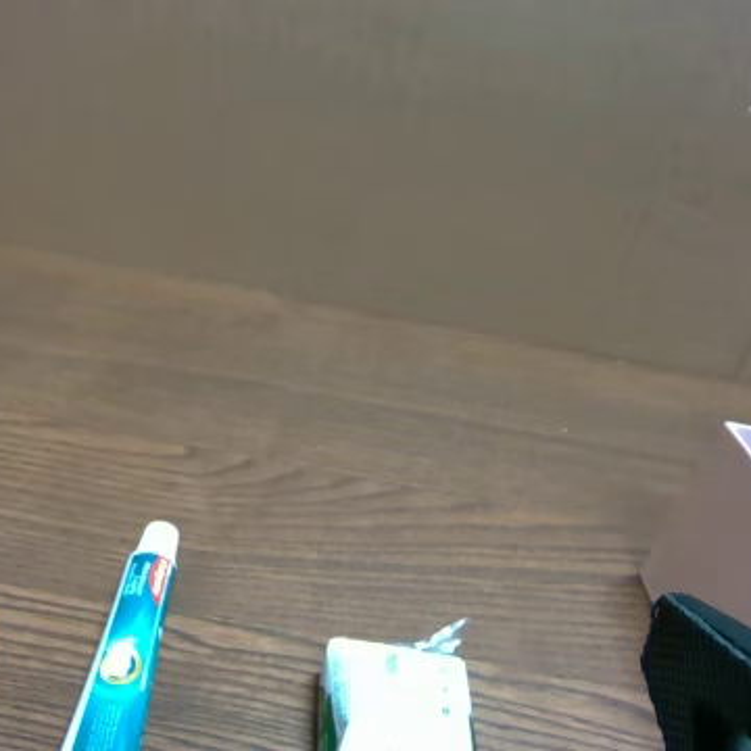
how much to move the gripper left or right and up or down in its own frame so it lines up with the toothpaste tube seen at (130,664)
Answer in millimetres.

Aligning the claw with the toothpaste tube seen at (130,664) in gripper coordinates takes 70 mm to the left and 136 mm down.

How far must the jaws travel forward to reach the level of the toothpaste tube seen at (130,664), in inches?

4.3 in.

